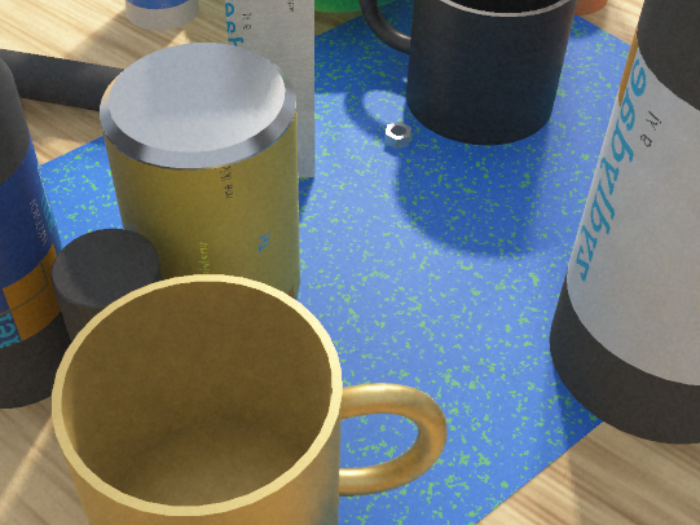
spatial distance point (91,89) to the can at (207,162) = 19.6 cm.
the can at (207,162) vs the nut at (397,135) nearer camera = The can.
depth at the mug at (480,52) = 46.1 cm.
the mug at (480,52)–the nut at (397,135) distance = 6.8 cm.
depth to point (137,92) = 35.2 cm.
sensor-to-point (401,104) distance = 52.5 cm.
point (91,89)/point (98,376) closer to camera = Point (98,376).
